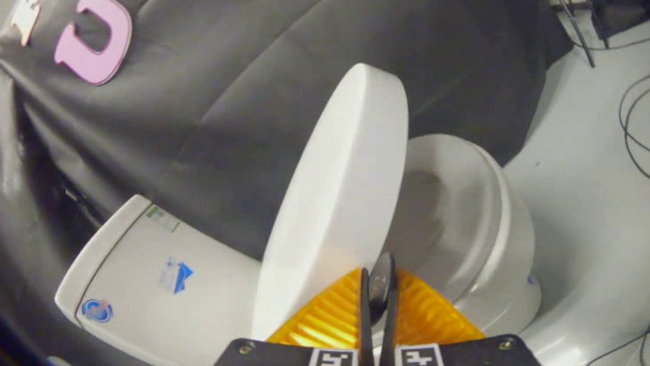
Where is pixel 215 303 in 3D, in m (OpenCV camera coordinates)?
(-0.184, 0.221, 0.404)

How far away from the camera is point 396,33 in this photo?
0.521 meters

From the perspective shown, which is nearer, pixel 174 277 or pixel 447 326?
pixel 447 326

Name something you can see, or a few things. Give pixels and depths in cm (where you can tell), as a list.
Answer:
- toilet lid (333, 203)
- white tank (158, 282): 36.3 cm
- toilet seat (460, 203)
- floor (596, 203): 38.3 cm

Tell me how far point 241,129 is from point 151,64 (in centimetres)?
31.9

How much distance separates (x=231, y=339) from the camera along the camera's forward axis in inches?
14.23

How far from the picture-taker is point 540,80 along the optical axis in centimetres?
62.1

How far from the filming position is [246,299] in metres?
0.449

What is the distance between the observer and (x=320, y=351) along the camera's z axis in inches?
2.88

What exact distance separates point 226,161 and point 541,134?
0.856 meters

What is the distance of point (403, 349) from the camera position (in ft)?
0.232

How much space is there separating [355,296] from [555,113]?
0.850m

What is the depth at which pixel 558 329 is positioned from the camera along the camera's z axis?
30.8 centimetres

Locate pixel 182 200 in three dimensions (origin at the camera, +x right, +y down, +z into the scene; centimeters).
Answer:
(-42.1, 6.5, 77.5)

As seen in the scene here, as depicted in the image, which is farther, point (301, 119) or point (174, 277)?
point (301, 119)

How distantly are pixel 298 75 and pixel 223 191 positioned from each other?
40.3cm

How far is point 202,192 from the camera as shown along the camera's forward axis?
759 millimetres
